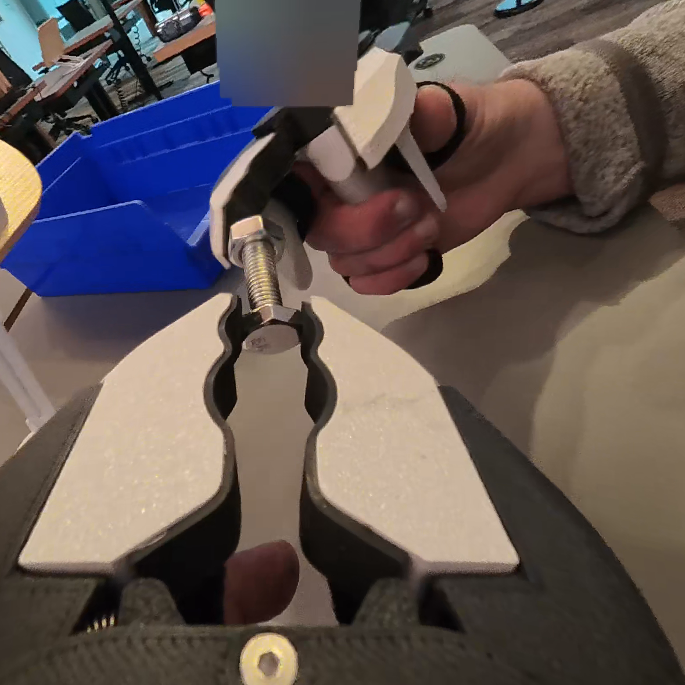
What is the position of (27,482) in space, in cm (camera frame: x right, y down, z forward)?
(-4.9, 2.2, 6.7)

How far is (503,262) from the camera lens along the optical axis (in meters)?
0.318

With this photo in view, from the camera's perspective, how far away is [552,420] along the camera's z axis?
9.38 inches

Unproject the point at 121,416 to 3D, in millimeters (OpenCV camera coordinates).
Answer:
(-41, 13, 81)

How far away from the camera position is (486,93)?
255 millimetres

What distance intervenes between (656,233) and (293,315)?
0.261 meters

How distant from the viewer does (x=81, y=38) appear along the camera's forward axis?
335.8cm

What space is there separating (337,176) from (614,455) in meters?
0.172

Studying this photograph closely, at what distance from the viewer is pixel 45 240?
39.4 centimetres

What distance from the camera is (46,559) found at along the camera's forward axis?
0.189ft

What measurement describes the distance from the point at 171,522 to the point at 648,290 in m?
0.281

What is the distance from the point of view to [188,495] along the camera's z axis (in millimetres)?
68

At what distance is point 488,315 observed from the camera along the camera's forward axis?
0.292 m

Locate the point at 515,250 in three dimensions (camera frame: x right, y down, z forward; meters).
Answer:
(0.108, -0.061, 0.322)

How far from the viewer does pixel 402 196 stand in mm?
219

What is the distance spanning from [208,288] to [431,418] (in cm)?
34.9

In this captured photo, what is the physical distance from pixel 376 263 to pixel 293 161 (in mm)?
66

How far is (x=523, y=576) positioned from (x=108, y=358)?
39.1 centimetres
